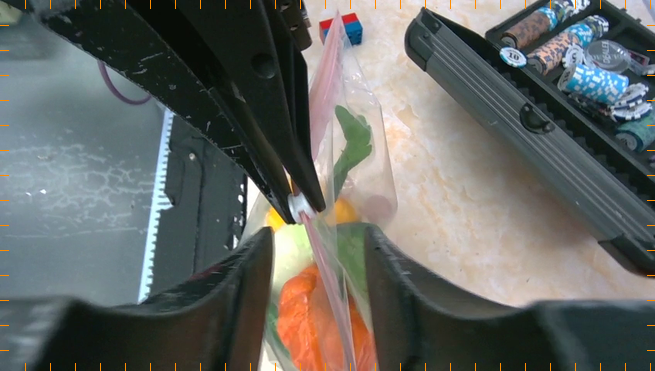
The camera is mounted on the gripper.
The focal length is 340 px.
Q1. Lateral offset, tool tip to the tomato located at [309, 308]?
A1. Around 0.008 m left.

